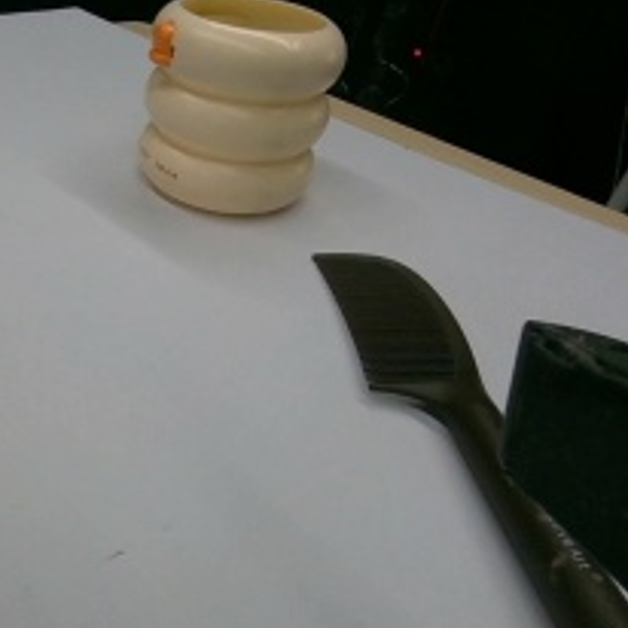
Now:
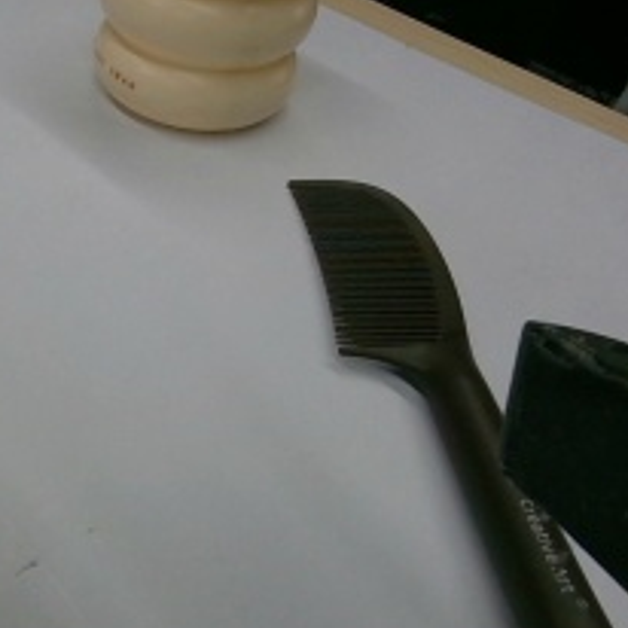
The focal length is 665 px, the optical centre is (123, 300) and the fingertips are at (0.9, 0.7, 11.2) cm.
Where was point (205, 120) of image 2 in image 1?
[237, 205]
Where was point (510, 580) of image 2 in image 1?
[538, 581]
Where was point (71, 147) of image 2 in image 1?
[122, 226]
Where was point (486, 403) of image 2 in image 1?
[496, 421]
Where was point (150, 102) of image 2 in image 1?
[189, 189]
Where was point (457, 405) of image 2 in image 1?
[473, 427]
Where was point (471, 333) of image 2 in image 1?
[481, 371]
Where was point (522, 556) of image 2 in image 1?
[545, 552]
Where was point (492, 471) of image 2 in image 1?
[508, 482]
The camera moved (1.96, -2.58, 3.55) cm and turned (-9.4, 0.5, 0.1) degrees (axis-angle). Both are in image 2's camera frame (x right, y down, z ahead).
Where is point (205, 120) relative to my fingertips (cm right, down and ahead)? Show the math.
In image 1: (237, 205)
Lens distortion: small
Without the rotation = (237, 205) rotated by (9.4, -0.5, -0.1) degrees = (235, 90)
Disparity in x = 235 - 205 = 30 px
Pixels from centre = 235 - 123 = 112 px
Depth = (focal length * move right - pixels from centre * move ahead) / disparity = (665 * 1.96 - 112 * 3.55) / 30 = (1303.4 - 397.6) / 30 = 905.8 / 30 = 30.2 cm
Right of the camera = (x - centre x) * depth / focal length = (205 - 123) * 30.2 / 665 = 3.7 cm
Down from the camera = (y - centre y) * depth / focal length = (120 - 300) * 30.2 / 665 = -8.2 cm
Offset = (right, down, depth) - fingertips = (3.7, -8.2, 30.2) - (0.9, 0.7, 11.2) = (2.8, -8.9, 19.0) cm
Between the fingers? no
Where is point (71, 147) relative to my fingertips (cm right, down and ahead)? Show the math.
In image 1: (122, 226)
Lens distortion: small
Without the rotation = (122, 226) rotated by (9.4, -0.5, -0.1) degrees = (116, 112)
Disparity in x = 116 - 71 = 45 px
Pixels from centre = 116 - 123 = -7 px
Depth = (focal length * move right - pixels from centre * move ahead) / disparity = (665 * 1.96 - (-7) * 3.55) / 45 = (1303.4 - (-24.85)) / 45 = 1328.25 / 45 = 29.5 cm
Right of the camera = (x - centre x) * depth / focal length = (71 - 123) * 29.5 / 665 = -2.3 cm
Down from the camera = (y - centre y) * depth / focal length = (147 - 300) * 29.5 / 665 = -6.8 cm
Offset = (right, down, depth) - fingertips = (-2.3, -6.8, 29.5) - (0.9, 0.7, 11.2) = (-3.2, -7.5, 18.3) cm
Between the fingers? no
